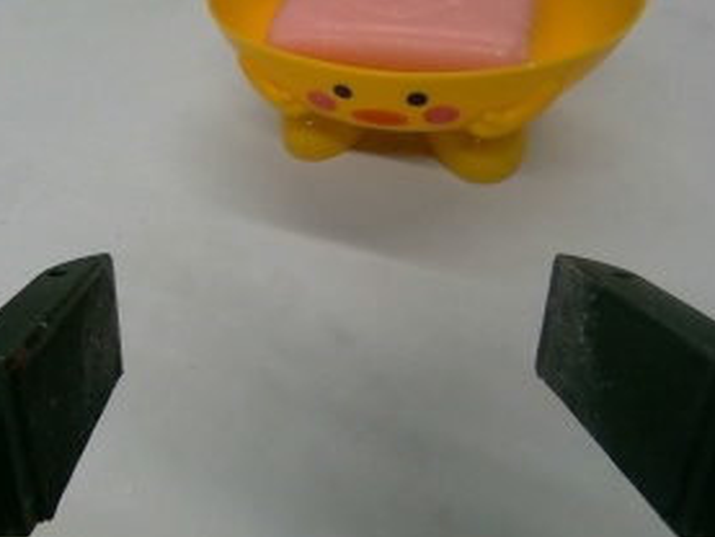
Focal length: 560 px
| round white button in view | false |
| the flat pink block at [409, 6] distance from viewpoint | 0.167 m |
